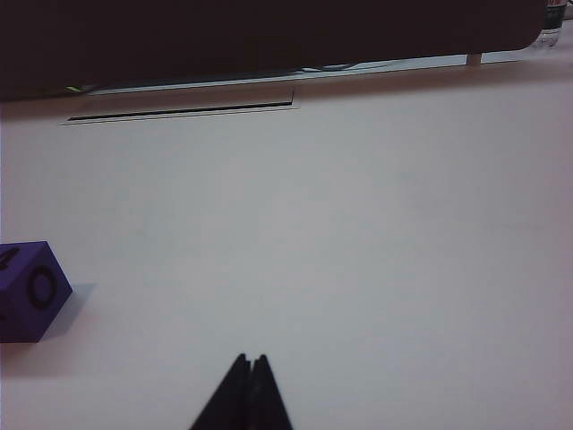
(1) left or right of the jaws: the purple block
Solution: left
